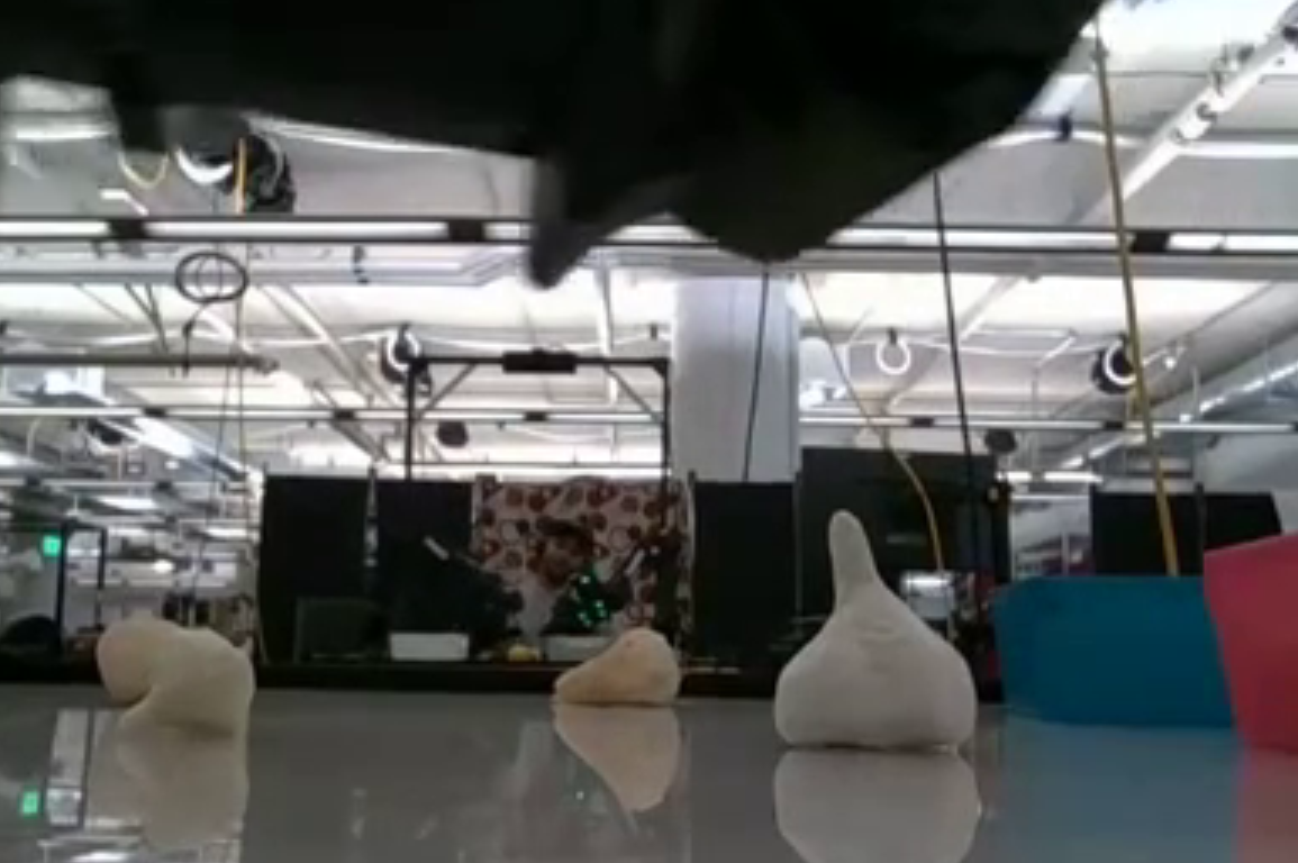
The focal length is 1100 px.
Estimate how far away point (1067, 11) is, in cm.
18.1
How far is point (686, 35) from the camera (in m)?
0.187
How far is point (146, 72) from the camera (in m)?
0.161
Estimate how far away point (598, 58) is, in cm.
16.0
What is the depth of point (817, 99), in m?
0.169
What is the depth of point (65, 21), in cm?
15.1
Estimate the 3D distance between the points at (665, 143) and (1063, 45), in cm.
7.0
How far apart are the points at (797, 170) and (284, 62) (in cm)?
8.3
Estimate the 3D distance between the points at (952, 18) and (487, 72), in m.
0.069
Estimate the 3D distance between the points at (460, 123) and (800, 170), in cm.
5.7
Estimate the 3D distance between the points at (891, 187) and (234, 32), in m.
0.107
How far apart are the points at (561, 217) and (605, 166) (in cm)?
1.0
